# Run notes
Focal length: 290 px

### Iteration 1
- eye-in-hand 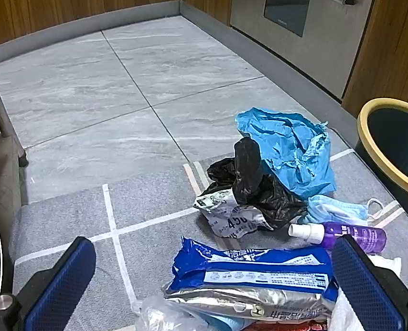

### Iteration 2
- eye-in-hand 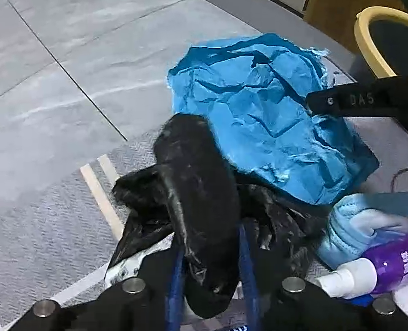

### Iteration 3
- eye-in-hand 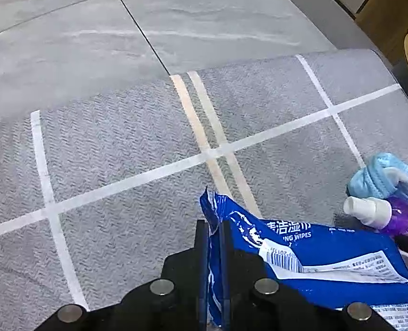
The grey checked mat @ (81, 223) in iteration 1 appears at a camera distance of 33.8 cm.

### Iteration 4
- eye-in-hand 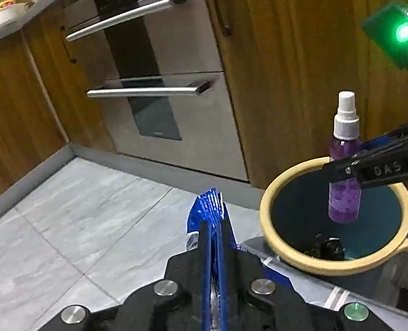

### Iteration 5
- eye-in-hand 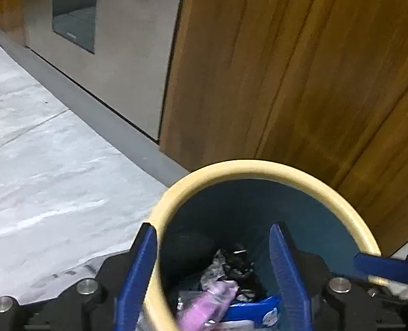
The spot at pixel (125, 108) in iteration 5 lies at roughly 56.5 cm from the camera.
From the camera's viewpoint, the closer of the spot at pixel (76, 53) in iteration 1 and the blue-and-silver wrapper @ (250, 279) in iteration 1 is the blue-and-silver wrapper @ (250, 279) in iteration 1.

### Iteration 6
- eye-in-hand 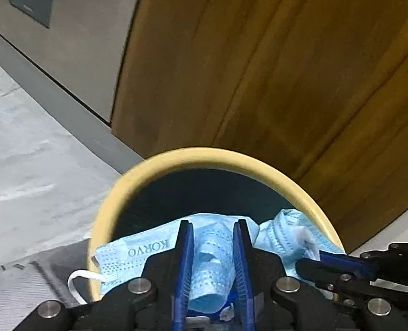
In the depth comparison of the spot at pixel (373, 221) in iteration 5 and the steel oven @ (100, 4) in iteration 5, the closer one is the spot at pixel (373, 221) in iteration 5.
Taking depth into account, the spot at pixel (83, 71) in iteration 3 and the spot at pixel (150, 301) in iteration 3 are 50.7 cm apart.
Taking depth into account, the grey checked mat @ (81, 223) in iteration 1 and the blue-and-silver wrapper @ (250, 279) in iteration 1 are 21.6 cm apart.
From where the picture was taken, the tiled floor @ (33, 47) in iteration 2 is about 61.6 cm away.
